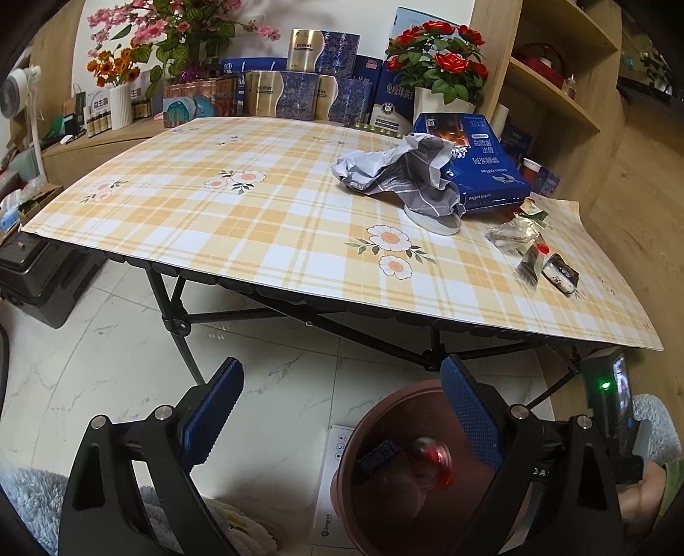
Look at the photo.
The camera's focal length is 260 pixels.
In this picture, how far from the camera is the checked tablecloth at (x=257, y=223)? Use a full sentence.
The z-distance from the camera to the checked tablecloth at (x=257, y=223) is 20.5 centimetres.
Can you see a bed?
No
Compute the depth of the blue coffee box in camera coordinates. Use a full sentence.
The z-distance from the camera to the blue coffee box is 28.6 centimetres.
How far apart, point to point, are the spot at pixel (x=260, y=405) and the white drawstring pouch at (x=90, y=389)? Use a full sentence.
I don't see any white drawstring pouch in this image.
